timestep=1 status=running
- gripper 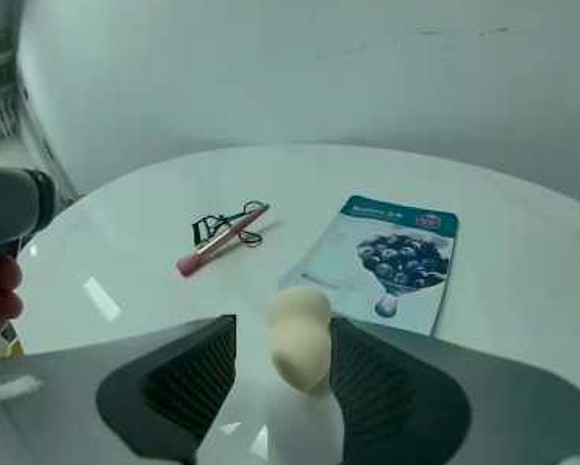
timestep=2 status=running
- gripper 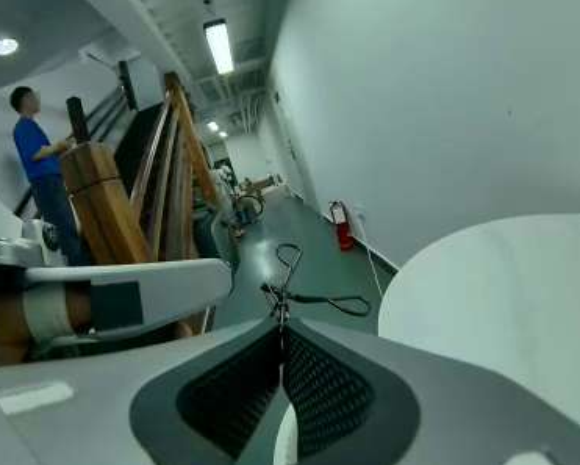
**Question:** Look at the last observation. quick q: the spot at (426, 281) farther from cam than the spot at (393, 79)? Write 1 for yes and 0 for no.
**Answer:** 0

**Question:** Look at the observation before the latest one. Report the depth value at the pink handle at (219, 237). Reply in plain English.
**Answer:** Depth: 235 mm.

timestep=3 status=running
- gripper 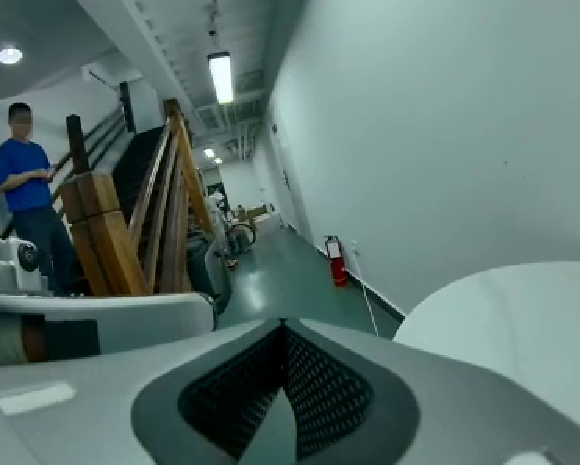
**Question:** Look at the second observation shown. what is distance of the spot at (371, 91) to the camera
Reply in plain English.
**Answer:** I'd estimate 962 mm.

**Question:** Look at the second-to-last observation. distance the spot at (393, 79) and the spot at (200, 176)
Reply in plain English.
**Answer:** About 2307 mm apart.

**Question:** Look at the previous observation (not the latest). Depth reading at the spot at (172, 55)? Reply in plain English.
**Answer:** The camera is 1876 mm from the spot at (172, 55).

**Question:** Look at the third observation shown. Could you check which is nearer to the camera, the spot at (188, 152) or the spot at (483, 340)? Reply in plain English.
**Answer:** The spot at (483, 340) sits closer.

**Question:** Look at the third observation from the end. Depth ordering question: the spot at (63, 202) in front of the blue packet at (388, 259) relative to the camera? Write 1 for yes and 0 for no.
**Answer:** 0

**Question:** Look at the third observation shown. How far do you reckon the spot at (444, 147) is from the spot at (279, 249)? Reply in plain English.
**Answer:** About 2946 mm apart.

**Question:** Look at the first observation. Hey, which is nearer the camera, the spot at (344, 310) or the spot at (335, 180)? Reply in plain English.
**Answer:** The spot at (344, 310), it seems.

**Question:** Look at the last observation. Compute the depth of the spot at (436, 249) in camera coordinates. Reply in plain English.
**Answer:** Roughly 899 mm.

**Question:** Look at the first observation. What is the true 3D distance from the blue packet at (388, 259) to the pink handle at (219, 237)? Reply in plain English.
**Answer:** About 160 mm apart.

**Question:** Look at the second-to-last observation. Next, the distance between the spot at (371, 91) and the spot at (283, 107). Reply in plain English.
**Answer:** Straight line: 2138 mm.

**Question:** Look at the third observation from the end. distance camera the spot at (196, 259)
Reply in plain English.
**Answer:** Its depth is about 225 mm.

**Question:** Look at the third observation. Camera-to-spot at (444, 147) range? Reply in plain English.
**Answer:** I'd estimate 683 mm.

